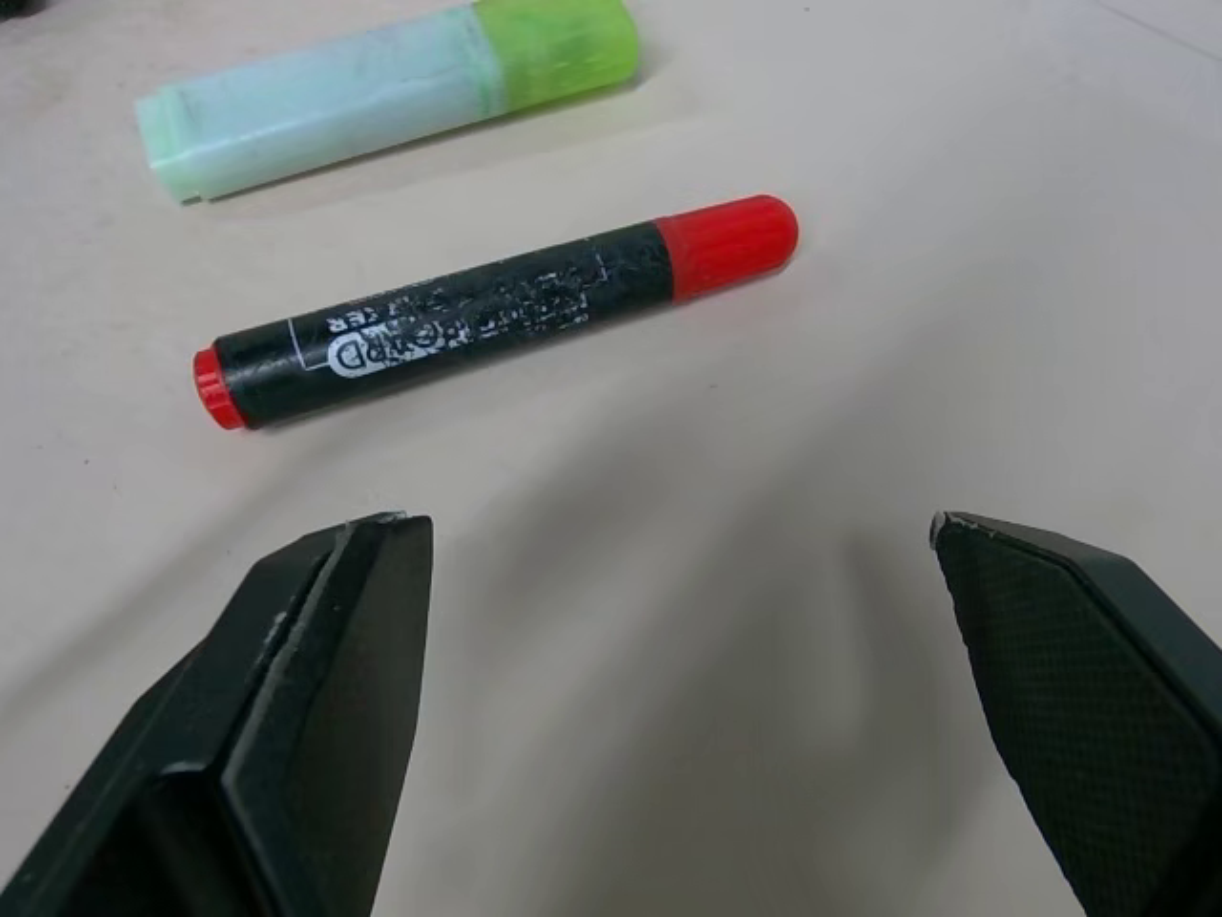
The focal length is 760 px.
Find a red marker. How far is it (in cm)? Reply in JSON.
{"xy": [497, 304], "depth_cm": 13.9}
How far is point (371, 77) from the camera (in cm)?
15.8
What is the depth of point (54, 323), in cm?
15.1
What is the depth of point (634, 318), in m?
0.163
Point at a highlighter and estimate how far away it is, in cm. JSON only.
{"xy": [380, 94], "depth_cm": 15.9}
